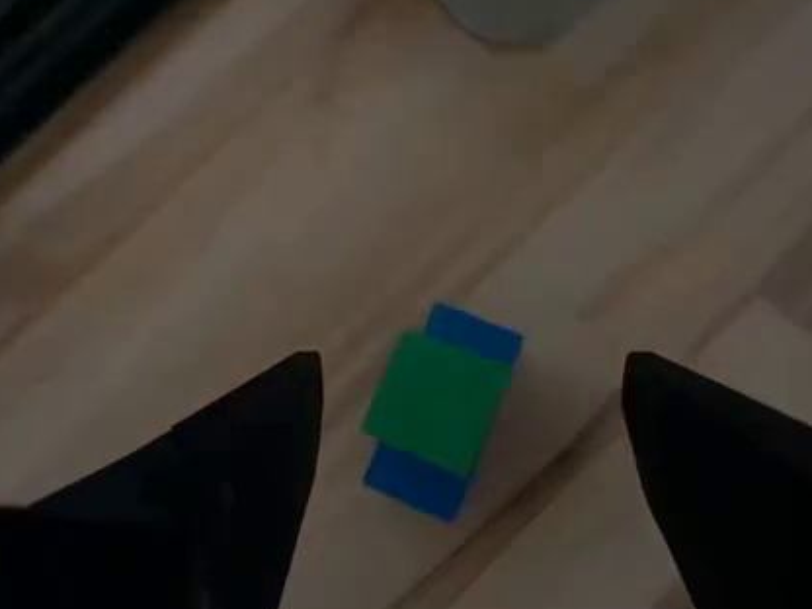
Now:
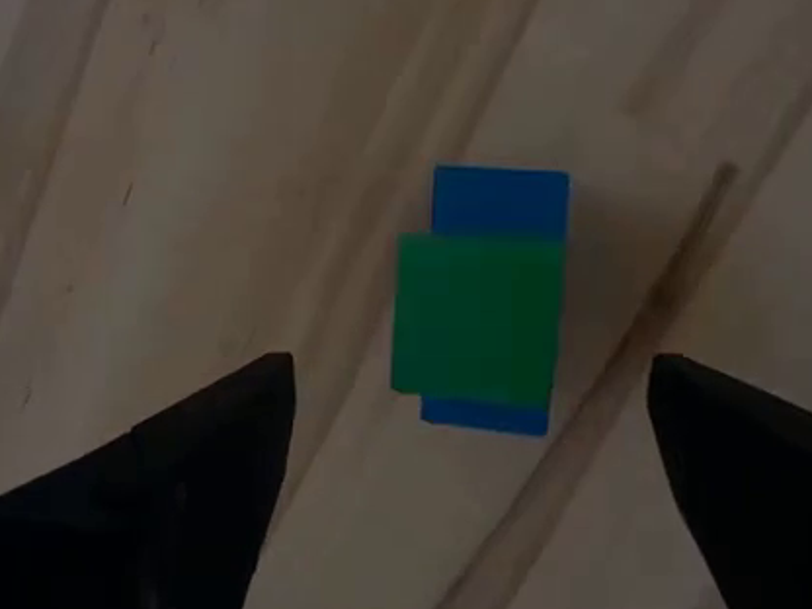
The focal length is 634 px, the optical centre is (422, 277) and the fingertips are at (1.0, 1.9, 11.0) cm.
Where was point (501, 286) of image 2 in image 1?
[462, 380]
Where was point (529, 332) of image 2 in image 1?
[473, 417]
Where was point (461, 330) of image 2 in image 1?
[430, 400]
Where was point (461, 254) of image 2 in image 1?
[442, 352]
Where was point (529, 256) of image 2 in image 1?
[486, 367]
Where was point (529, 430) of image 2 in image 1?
[442, 513]
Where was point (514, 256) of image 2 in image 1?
[476, 363]
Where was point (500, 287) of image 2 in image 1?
[462, 381]
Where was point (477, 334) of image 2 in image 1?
[439, 406]
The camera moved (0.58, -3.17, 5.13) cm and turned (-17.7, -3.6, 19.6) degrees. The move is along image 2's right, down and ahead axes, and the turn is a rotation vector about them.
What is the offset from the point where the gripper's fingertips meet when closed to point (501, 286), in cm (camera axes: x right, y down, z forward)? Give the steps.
Match in image 1: (462, 380)
Lens distortion: small
Without the rotation = (462, 380) rotated by (17.7, 3.6, -19.6) degrees = (501, 160)
Parallax in y = 160 − 286 = -126 px
Pixels from centre = 160 − 277 = -117 px
Depth = (focal length × move down − pixels from centre × move ahead) / parallax = (634 × (-3.17) − (-117) × 5.13) / (-126) = (-2009.78 − (-600.21)) / (-126) = -1409.57 / (-126) = 11.2 cm
Right of the camera = (x − centre x) × depth / focal length = (501 − 422) × 11.2 / 634 = 1.4 cm
Down from the camera = (y − centre y) × depth / focal length = (286 − 277) × 11.2 / 634 = 0.2 cm
From the fingertips = (right, down, depth) − fingertips = (1.4, 0.2, 11.2) − (1.0, 1.9, 11.0) = (0.4, -1.7, 0.2) cm
Between the fingers? maybe
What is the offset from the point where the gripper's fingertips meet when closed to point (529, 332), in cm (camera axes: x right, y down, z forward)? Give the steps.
Match in image 1: (473, 417)
Lens distortion: small
Without the rotation = (473, 417) rotated by (17.7, 3.6, -19.6) degrees = (522, 191)
Parallax in y = 191 − 332 = -141 px
Pixels from centre = 191 − 277 = -86 px
Depth = (focal length × move down − pixels from centre × move ahead) / parallax = (634 × (-3.17) − (-86) × 5.13) / (-141) = (-2009.78 − (-441.18)) / (-141) = -1568.6 / (-141) = 11.1 cm
Right of the camera = (x − centre x) × depth / focal length = (529 − 422) × 11.1 / 634 = 1.9 cm
Down from the camera = (y − centre y) × depth / focal length = (332 − 277) × 11.1 / 634 = 1.0 cm
From the fingertips = (right, down, depth) − fingertips = (1.9, 1.0, 11.1) − (1.0, 1.9, 11.0) = (0.9, -0.9, 0.1) cm
Between the fingers? yes
